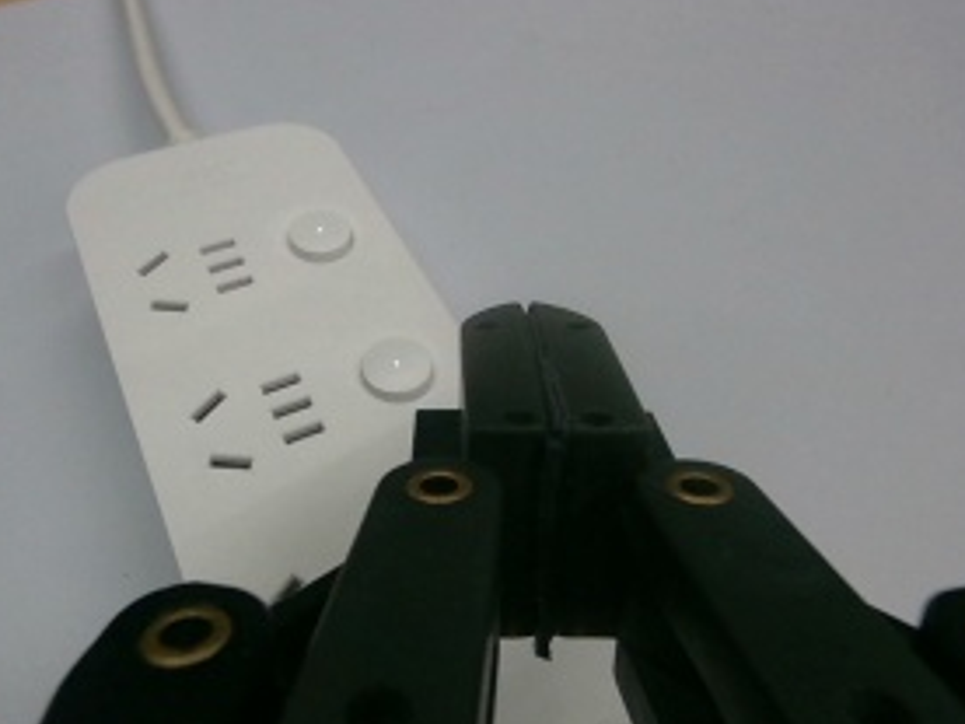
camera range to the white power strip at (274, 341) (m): 0.16
